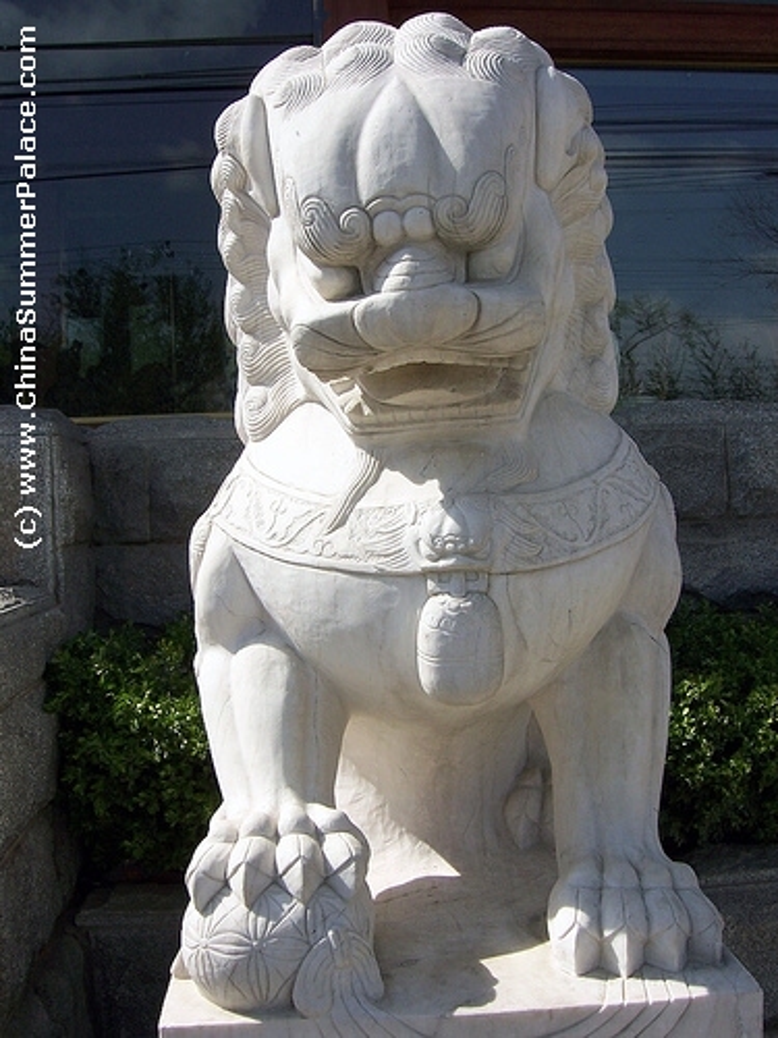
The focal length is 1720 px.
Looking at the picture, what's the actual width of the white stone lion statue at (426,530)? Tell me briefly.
The white stone lion statue at (426,530) is roughly 0.60 meters across.
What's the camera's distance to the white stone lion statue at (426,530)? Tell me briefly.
The white stone lion statue at (426,530) lies at roughly 2.15 meters from the camera.
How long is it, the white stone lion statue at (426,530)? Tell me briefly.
The maximum extent of the white stone lion statue at (426,530) is roughly 1.26 meters.
